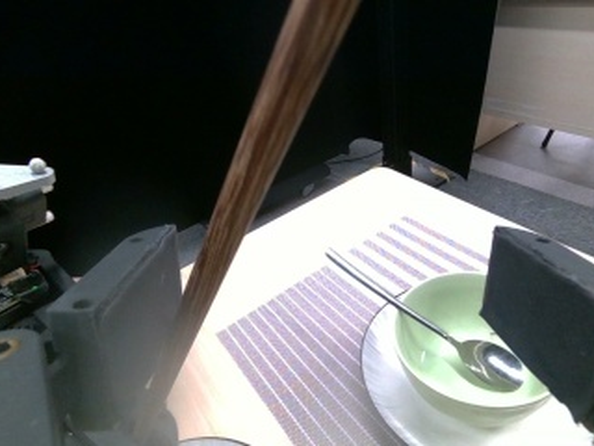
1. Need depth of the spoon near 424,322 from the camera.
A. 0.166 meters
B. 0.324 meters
B
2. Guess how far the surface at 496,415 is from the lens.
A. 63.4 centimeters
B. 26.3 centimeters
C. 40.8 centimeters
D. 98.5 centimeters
B
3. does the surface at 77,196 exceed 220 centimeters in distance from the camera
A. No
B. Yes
A
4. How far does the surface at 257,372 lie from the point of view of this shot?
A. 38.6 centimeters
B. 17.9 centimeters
A
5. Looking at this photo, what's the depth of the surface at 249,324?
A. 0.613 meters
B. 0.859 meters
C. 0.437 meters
C
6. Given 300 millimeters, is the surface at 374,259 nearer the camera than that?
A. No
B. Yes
A
